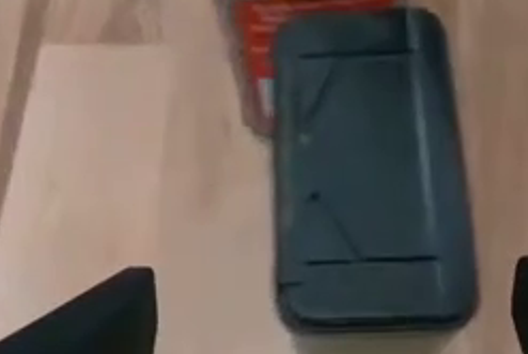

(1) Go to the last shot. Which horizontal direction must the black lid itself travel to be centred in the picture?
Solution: left
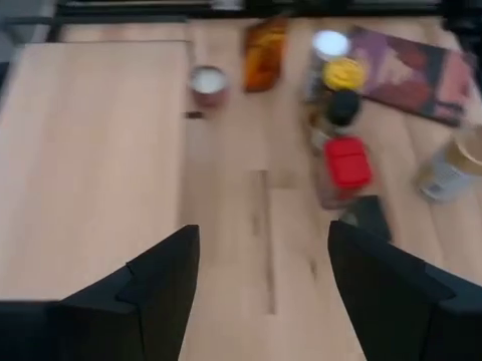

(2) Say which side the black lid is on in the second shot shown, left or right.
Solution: right
